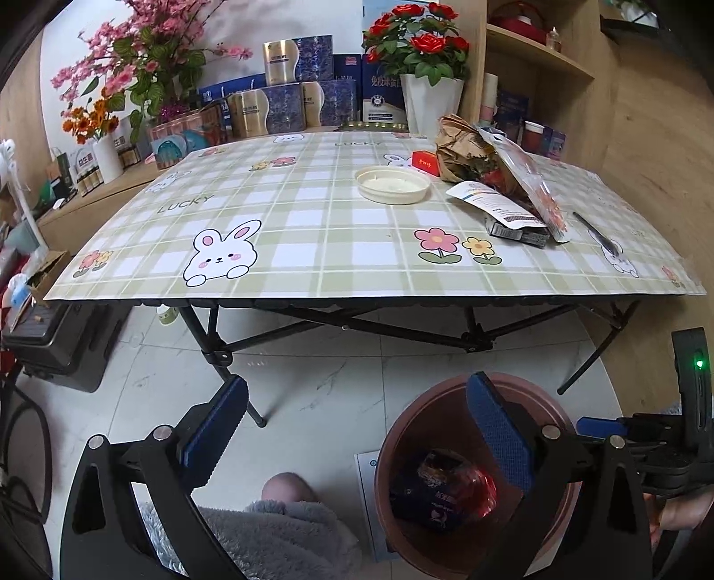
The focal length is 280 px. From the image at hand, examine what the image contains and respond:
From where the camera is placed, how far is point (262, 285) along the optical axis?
197 millimetres

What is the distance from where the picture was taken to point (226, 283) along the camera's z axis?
0.20 m

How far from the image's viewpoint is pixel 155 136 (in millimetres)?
540

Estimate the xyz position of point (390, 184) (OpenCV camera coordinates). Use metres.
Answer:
(0.045, -0.142, 0.325)

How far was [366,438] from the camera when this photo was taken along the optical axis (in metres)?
0.57

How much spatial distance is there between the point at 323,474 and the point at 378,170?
58.9 centimetres

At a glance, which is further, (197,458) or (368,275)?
(368,275)

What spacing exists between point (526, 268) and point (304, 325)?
10.28 inches

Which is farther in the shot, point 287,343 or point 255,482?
point 287,343

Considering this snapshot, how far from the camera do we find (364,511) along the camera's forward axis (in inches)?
17.52

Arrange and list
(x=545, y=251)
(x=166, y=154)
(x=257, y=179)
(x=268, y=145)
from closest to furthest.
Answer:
1. (x=545, y=251)
2. (x=257, y=179)
3. (x=268, y=145)
4. (x=166, y=154)

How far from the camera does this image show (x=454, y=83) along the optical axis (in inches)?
19.87

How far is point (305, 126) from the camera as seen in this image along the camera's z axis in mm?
744

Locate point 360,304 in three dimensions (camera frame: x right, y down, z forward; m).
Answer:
(0.004, 0.006, 0.193)

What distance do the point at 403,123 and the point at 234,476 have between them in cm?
114.9

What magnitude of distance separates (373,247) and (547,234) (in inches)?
7.09

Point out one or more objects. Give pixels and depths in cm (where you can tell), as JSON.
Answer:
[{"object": "table", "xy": [313, 241], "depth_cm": 23.6}, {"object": "lid", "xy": [393, 185]}]

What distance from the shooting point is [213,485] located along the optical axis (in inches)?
18.29
